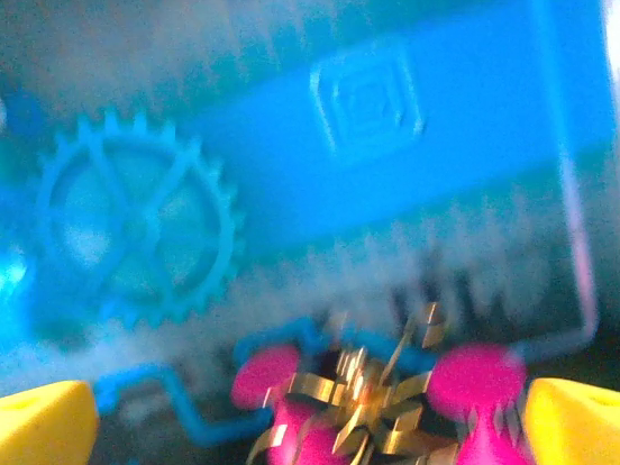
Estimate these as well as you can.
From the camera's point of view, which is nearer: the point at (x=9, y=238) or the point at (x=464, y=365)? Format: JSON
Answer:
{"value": "point at (x=464, y=365)"}
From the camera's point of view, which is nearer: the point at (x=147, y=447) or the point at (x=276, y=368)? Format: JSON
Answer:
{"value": "point at (x=276, y=368)"}
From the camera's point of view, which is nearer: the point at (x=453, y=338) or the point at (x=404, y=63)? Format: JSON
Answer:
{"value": "point at (x=404, y=63)"}
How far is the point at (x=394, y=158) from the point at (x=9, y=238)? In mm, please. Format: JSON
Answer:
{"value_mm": 507}
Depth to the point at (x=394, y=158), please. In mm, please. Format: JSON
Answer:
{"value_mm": 526}
